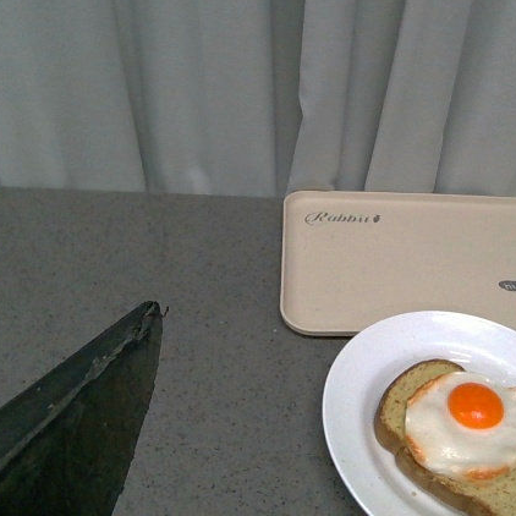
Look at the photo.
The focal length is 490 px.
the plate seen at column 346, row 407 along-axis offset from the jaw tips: 17.9 centimeters
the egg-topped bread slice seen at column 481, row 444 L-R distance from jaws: right 10.6 centimeters
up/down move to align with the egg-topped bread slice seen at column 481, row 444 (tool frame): down 22.6 centimeters
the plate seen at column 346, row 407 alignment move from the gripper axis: right 1.6 centimeters, down 23.7 centimeters
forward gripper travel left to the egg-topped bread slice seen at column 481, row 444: 13.8 centimeters
